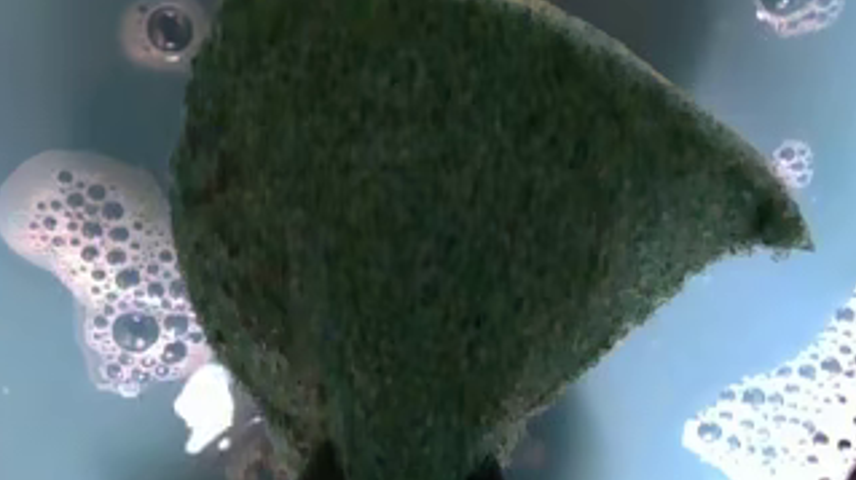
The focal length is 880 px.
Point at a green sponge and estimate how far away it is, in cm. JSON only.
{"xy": [462, 189], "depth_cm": 8.1}
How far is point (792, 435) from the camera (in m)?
0.129
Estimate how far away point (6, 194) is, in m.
0.105
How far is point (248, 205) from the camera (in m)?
0.087
